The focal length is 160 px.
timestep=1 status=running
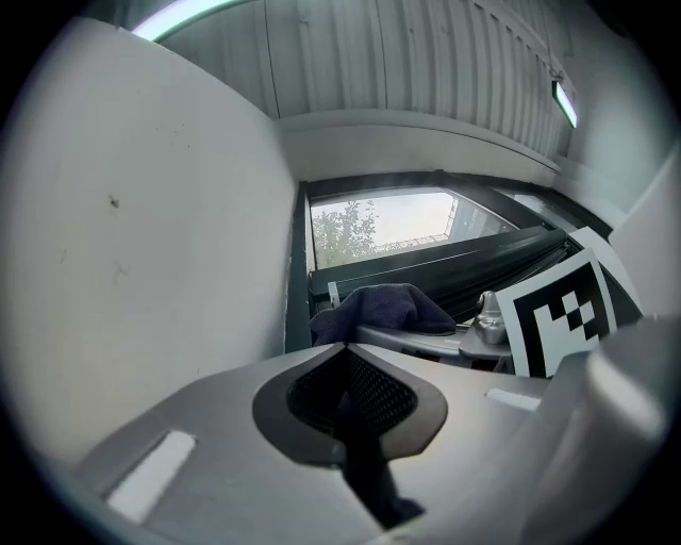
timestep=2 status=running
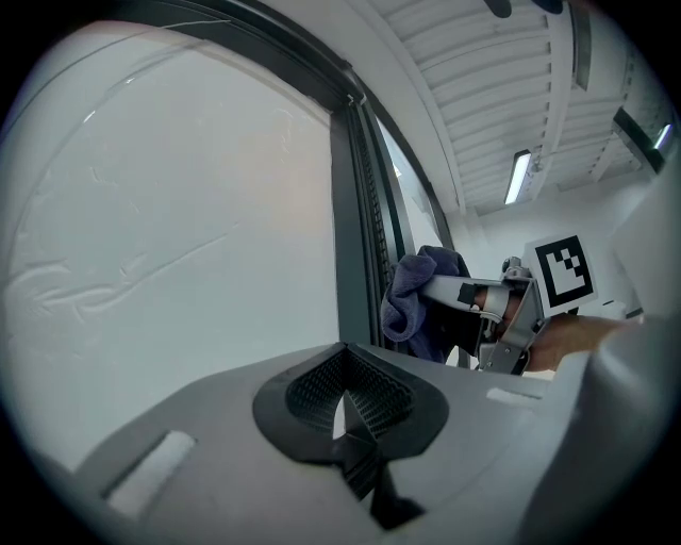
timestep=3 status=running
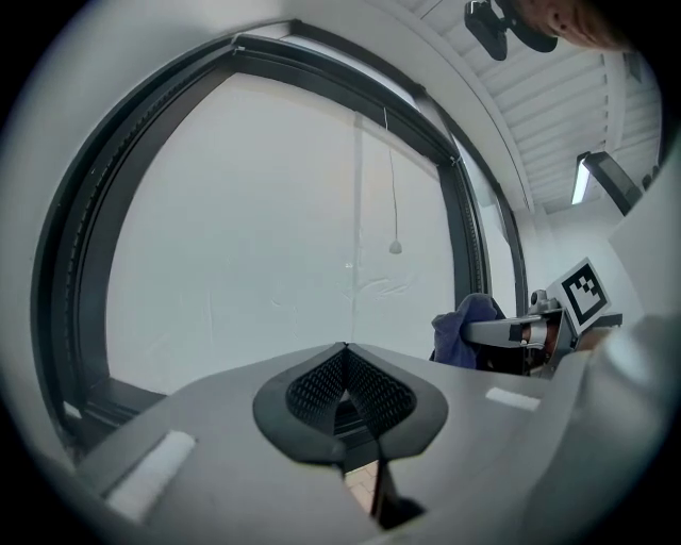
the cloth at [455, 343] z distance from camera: 168 mm
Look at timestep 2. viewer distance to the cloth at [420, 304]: 162 mm
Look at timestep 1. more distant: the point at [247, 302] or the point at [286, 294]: The point at [286, 294]
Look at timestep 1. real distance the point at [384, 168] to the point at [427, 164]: 314 mm
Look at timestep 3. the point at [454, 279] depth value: 462 mm
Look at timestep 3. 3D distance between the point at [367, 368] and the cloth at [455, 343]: 159 mm
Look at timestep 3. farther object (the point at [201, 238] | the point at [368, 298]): The point at [368, 298]
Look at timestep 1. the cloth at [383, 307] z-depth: 150 mm
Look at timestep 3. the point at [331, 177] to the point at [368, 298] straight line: 251 mm
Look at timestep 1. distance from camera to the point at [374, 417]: 74 mm
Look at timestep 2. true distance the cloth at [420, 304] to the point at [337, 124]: 453 mm
